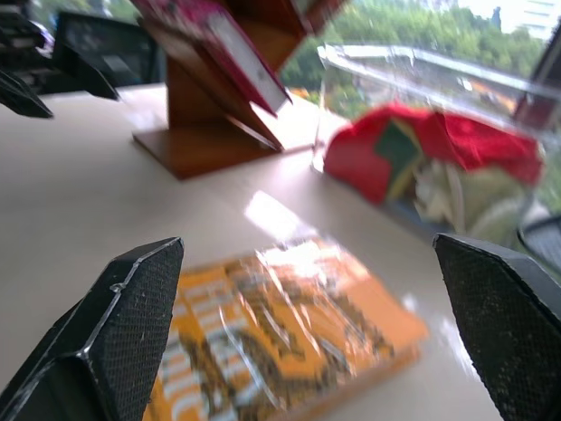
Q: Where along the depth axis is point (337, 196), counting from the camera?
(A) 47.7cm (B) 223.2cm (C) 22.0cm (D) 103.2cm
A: (A) 47.7cm
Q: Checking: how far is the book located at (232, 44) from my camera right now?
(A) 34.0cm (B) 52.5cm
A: (A) 34.0cm
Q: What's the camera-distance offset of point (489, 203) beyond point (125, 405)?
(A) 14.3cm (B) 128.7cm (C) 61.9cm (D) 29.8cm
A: (D) 29.8cm
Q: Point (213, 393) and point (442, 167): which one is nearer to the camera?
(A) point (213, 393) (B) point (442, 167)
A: (A) point (213, 393)
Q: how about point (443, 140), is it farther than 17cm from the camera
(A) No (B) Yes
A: (B) Yes
